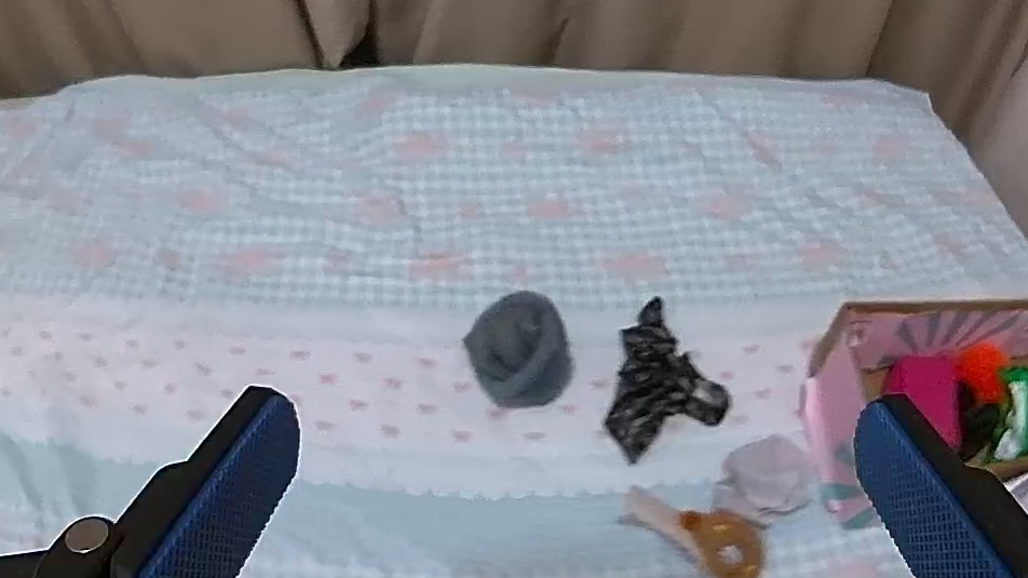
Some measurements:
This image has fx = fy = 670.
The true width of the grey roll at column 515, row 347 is 8.6 cm.
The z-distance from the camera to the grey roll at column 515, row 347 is 55.9 cm.
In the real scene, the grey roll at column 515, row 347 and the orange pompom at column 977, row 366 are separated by 45.9 cm, point to point.
